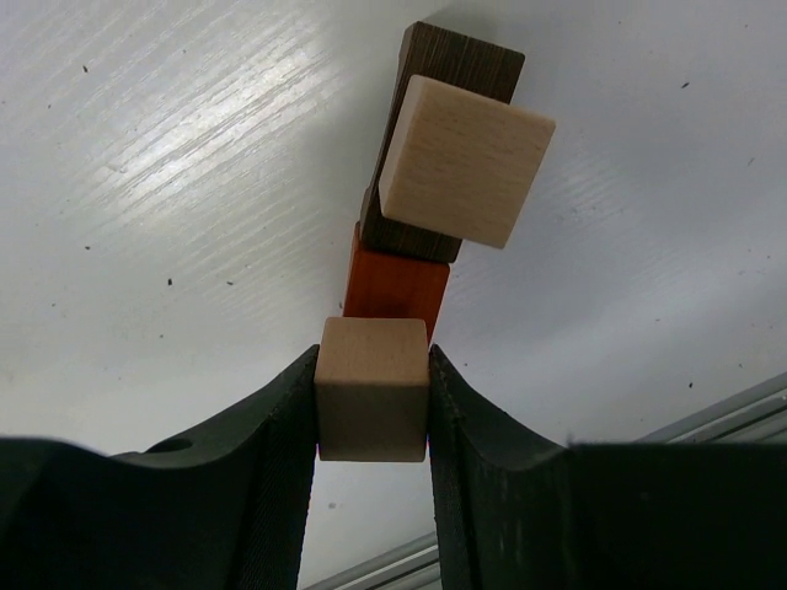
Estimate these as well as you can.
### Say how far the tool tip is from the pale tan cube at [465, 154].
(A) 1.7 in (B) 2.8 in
B

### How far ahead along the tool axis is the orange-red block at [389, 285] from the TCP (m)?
0.015 m.

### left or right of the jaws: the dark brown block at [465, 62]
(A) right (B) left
A

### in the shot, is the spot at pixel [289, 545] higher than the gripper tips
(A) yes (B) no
B

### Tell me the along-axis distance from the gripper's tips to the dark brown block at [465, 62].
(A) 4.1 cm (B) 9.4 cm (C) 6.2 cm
A

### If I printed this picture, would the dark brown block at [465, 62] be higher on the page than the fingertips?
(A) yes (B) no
A

